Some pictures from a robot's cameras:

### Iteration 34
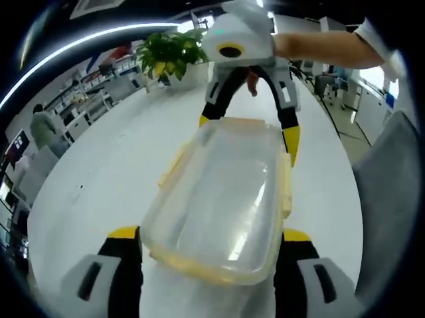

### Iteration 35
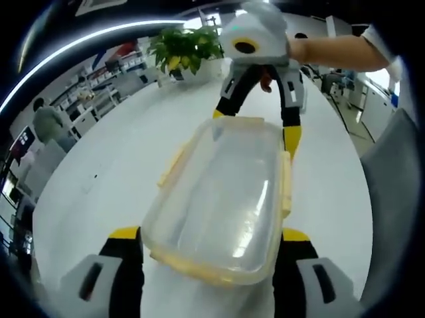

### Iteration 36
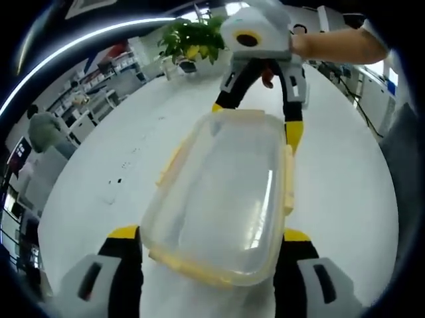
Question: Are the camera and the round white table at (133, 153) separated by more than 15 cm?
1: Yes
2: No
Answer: 1

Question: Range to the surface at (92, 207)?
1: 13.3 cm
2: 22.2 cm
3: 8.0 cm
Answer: 2

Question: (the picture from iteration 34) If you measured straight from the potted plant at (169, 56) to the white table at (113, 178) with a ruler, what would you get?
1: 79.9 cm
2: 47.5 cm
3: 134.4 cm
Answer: 2

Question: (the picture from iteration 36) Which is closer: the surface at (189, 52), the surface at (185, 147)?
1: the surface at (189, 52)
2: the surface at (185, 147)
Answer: 2

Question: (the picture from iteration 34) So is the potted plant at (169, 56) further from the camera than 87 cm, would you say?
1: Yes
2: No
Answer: 2

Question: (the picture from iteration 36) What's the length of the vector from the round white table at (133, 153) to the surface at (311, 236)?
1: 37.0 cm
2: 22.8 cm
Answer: 1

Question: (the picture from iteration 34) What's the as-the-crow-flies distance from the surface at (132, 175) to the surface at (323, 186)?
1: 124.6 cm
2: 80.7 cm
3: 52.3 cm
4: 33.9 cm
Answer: 4

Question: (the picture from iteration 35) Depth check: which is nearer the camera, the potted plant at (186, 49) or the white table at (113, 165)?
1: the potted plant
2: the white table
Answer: 2

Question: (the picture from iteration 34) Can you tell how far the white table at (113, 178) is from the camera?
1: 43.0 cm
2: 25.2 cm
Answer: 2

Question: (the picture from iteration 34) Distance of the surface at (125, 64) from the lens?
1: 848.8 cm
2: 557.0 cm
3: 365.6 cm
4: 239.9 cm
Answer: 3

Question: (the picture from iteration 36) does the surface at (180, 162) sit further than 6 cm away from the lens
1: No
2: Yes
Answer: 2

